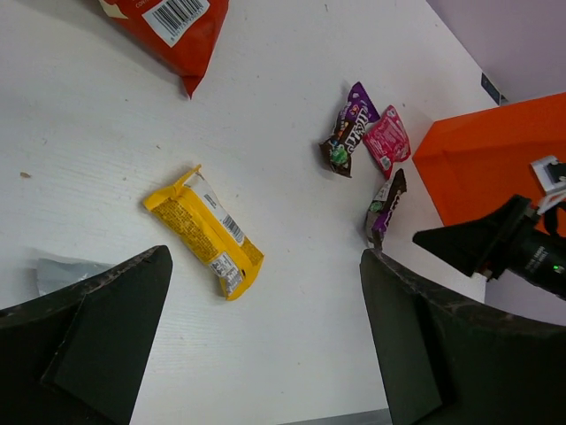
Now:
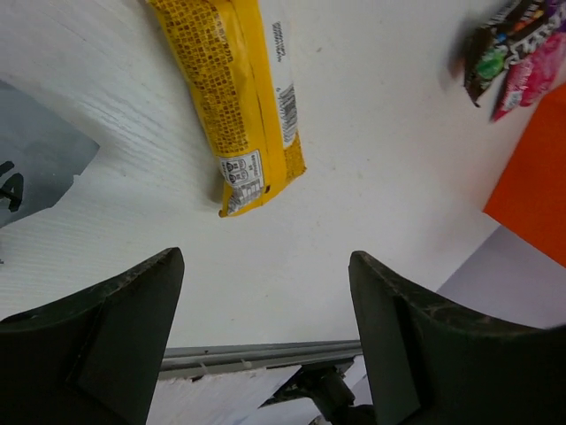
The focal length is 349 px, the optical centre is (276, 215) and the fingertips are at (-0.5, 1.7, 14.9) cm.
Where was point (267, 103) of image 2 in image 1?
[218, 227]
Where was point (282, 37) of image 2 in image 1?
[211, 198]
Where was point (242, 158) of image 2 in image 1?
[218, 258]
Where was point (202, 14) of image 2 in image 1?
[172, 206]
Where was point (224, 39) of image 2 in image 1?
[185, 210]
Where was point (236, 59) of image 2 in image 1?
[194, 216]
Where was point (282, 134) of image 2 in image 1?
[234, 239]
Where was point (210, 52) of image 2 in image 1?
[181, 218]
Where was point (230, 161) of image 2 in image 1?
[213, 263]
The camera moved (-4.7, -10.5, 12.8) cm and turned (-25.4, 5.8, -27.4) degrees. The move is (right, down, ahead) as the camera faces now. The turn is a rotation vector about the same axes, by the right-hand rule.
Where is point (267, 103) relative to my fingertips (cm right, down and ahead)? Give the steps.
In image 1: (218, 227)
Lens distortion: small
Without the rotation = (218, 227) rotated by (25.4, -5.8, 27.4) degrees = (215, 26)
Disparity in y = 26 - 103 = -77 px
Pixels from centre = 26 - 215 = -189 px
Depth = (focal length × move down - pixels from centre × move ahead) / disparity = (349 × (-10.5) - (-189) × 12.8) / (-77) = (-3664.5 - (-2419.2)) / (-77) = -1245.3 / (-77) = 16.2 cm
Right of the camera = (x - centre x) × depth / focal length = (267 - 276) × 16.2 / 349 = -0.4 cm
Down from the camera = (y - centre y) × depth / focal length = (103 - 215) × 16.2 / 349 = -5.2 cm
Offset = (right, down, depth) - fingertips = (-0.4, -5.2, 16.2) - (-0.5, 1.7, 14.9) = (0.1, -6.9, 1.3) cm
Would the fingertips close on that exact spot? no
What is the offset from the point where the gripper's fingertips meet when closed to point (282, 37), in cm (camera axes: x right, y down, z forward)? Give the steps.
In image 1: (211, 198)
Lens distortion: small
Without the rotation = (211, 198) rotated by (25.4, -5.8, 27.4) degrees = (221, -13)
Disparity in x = 221 - 282 = -61 px
Pixels from centre = 221 - 276 = -55 px
Depth = (focal length × move right - pixels from centre × move ahead) / disparity = (349 × (-4.7) - (-55) × 12.8) / (-61) = (-1640.3 - (-704)) / (-61) = -936.3 / (-61) = 15.3 cm
Right of the camera = (x - centre x) × depth / focal length = (282 - 276) × 15.3 / 349 = 0.3 cm
Down from the camera = (y - centre y) × depth / focal length = (37 - 215) × 15.3 / 349 = -7.8 cm
Offset = (right, down, depth) - fingertips = (0.3, -7.8, 15.3) - (-0.5, 1.7, 14.9) = (0.8, -9.5, 0.4) cm
Would the fingertips close on that exact spot? no
